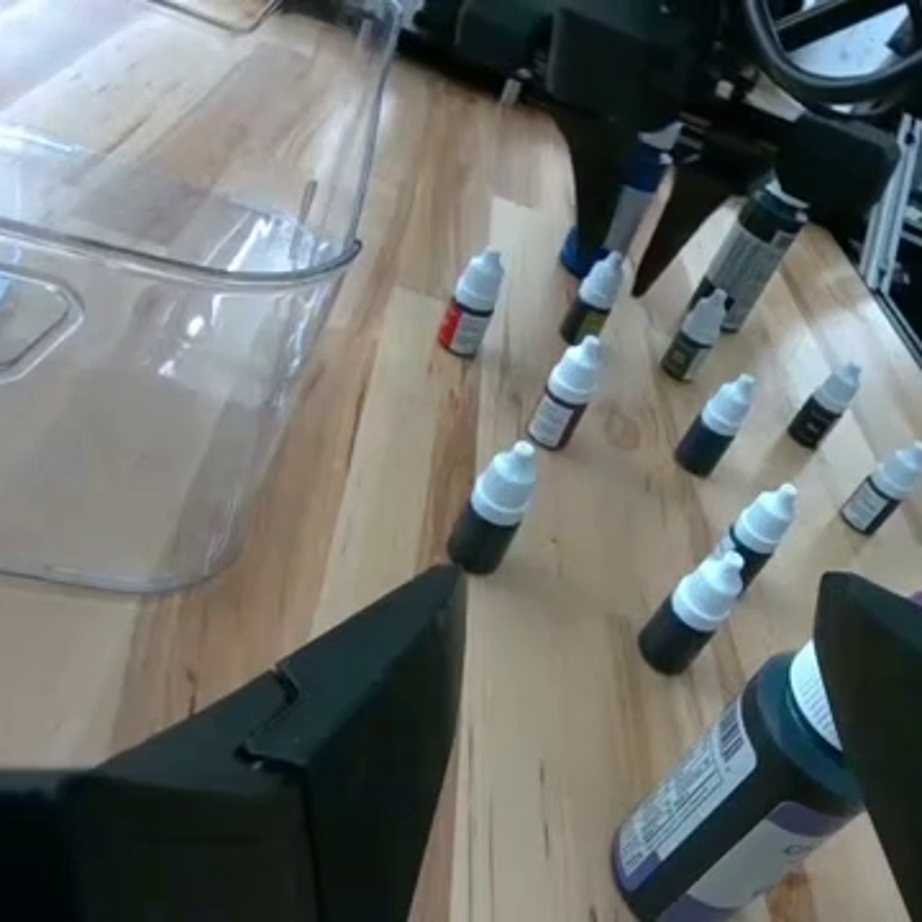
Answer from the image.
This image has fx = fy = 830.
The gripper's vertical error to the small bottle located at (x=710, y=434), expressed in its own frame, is 51 mm down.
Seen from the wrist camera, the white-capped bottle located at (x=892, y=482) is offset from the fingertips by 126 mm to the right.
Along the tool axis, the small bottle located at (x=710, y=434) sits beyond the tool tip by 241 mm.
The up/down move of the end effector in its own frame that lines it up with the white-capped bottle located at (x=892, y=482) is 76 mm down.
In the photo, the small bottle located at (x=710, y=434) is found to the right of the gripper.
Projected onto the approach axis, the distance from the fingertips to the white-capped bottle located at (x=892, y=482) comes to 248 mm.
